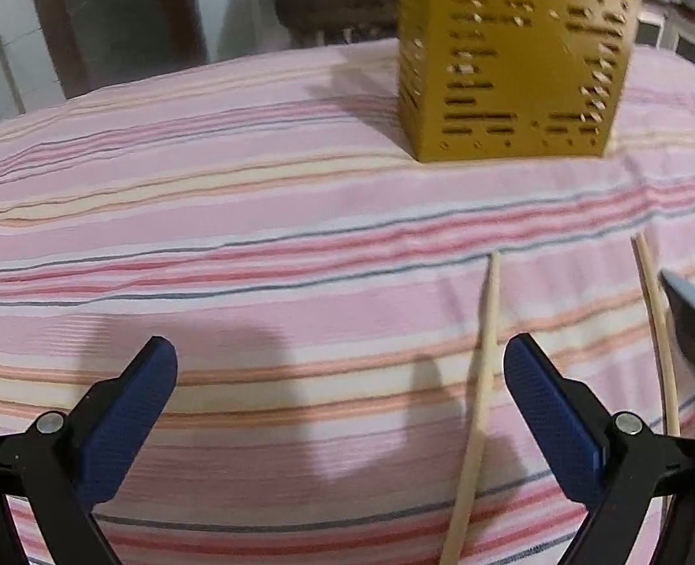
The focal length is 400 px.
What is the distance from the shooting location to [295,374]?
0.16 m

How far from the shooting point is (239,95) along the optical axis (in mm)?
302

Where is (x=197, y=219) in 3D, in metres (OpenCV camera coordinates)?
(-0.084, -0.034, 0.212)

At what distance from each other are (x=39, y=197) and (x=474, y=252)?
0.30 meters

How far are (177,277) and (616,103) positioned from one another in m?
0.30

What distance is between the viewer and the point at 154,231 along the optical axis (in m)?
0.21

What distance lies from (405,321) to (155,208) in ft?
0.52

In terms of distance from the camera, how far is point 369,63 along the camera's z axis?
334mm

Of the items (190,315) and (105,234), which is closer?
(190,315)

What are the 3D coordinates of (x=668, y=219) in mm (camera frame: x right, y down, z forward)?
(210, -32, 197)

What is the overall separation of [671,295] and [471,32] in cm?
18.1

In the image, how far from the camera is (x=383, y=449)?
13.8 centimetres

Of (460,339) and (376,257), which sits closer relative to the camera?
(460,339)

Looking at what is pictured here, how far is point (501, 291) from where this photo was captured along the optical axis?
7.02 inches

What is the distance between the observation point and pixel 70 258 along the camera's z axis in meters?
0.19

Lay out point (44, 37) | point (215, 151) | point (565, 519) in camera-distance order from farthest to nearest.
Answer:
point (44, 37) → point (215, 151) → point (565, 519)

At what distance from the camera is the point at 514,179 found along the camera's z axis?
0.23 meters

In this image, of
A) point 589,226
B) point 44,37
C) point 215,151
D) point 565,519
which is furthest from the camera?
point 44,37

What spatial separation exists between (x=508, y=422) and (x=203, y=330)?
13.3 cm

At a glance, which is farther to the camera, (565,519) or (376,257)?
(376,257)

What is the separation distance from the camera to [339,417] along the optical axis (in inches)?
5.77

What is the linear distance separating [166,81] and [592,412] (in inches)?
16.65

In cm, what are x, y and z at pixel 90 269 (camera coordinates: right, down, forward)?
(-14.2, -0.3, 18.9)
